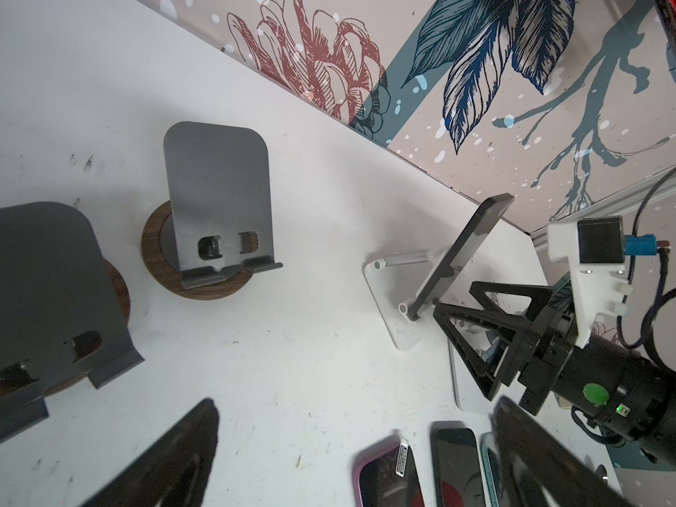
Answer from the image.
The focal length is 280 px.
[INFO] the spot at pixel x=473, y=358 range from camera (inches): 9.4
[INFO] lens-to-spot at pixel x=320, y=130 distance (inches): 16.6
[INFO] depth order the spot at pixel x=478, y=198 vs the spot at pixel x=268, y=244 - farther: spot at pixel x=478, y=198
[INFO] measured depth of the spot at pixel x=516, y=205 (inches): 27.6
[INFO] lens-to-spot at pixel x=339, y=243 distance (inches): 14.1
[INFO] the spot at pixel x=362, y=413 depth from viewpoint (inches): 11.3
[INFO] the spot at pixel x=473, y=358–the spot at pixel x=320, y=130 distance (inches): 13.6
